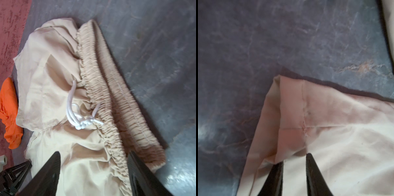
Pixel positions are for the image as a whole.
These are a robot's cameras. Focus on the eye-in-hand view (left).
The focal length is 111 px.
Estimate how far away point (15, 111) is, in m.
0.521
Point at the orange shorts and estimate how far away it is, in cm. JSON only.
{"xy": [9, 110], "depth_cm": 59.9}
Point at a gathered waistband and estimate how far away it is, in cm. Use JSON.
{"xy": [107, 95], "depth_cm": 17.0}
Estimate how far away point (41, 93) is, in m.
0.347
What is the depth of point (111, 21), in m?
0.173
